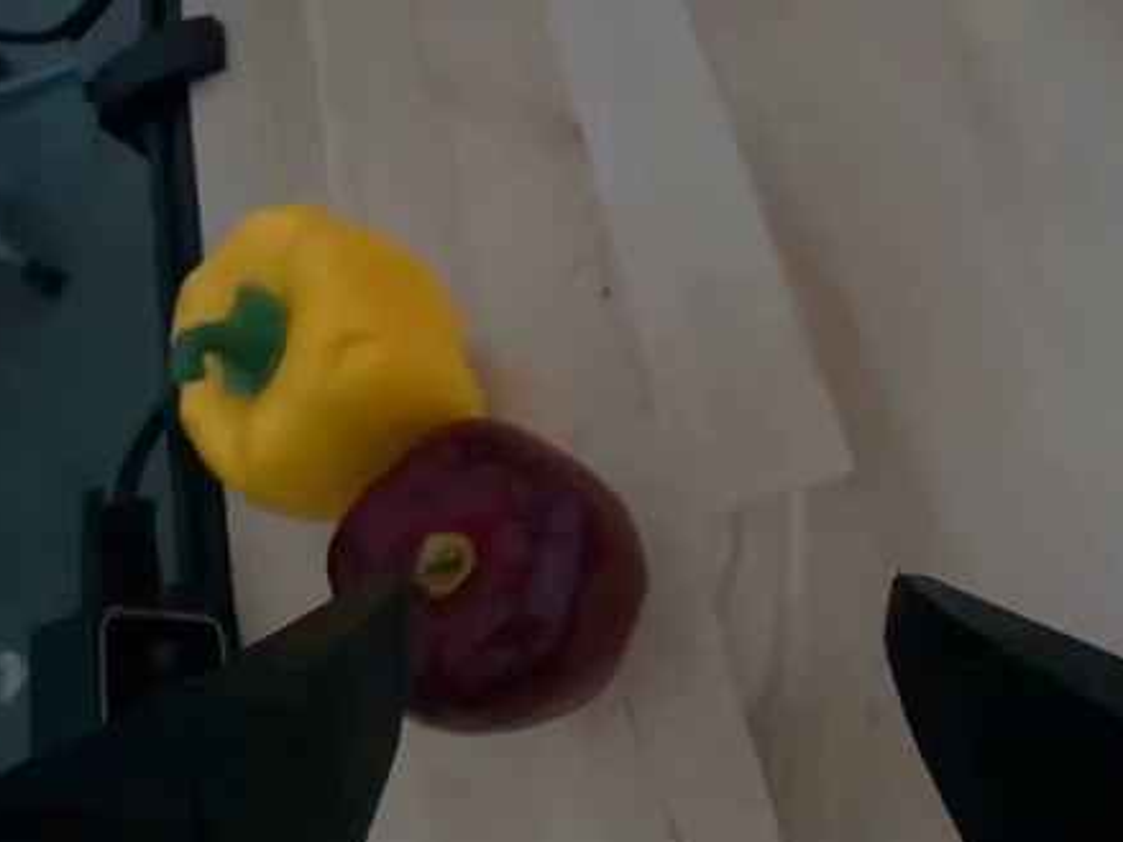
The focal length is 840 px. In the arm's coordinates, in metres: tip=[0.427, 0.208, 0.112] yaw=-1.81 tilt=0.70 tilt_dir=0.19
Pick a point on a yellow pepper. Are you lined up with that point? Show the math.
Yellow pepper: at (321, 369)
Going straight down, the gripper lands at: (771, 652)
Gap right in the image: about -0.087 m
Gap up in the image: about 0.059 m
Image right, in the arm's axes = (cos(yaw), sin(yaw)) = (cos(-1.81), sin(-1.81)) = (-0.237, -0.972)
Image up, in the arm's axes = (-sin(yaw), cos(yaw)) = (0.972, -0.237)
Move = gap right * image right + gap up * image up = -0.087 * (-0.237, -0.972) + 0.059 * (0.972, -0.237) = (0.078, 0.071) m
Goal = tip + move = (0.427, 0.208) + (0.078, 0.071) = (0.505, 0.279) m
Length of the move = sqrt(0.078^2 + 0.071^2) = 0.105 m
Lined up (within 0.02 m)? 0.105 >= 0.02, so no
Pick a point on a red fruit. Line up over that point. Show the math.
Red fruit: at (489, 520)
Going straight down, the gripper lands at: (771, 652)
Gap right in the image: about -0.044 m
Gap up in the image: about 0.022 m
Image right, in the arm's axes = (cos(yaw), sin(yaw)) = (cos(-1.81), sin(-1.81)) = (-0.237, -0.972)
Image up, in the arm's axes = (-sin(yaw), cos(yaw)) = (0.972, -0.237)
Move = gap right * image right + gap up * image up = -0.044 * (-0.237, -0.972) + 0.022 * (0.972, -0.237) = (0.032, 0.038) m
Goal = tip + move = (0.427, 0.208) + (0.032, 0.038) = (0.459, 0.246) m
Length of the move = sqrt(0.032^2 + 0.038^2) = 0.050 m
Lined up already (within 0.02 m)? 0.050 >= 0.02, so no
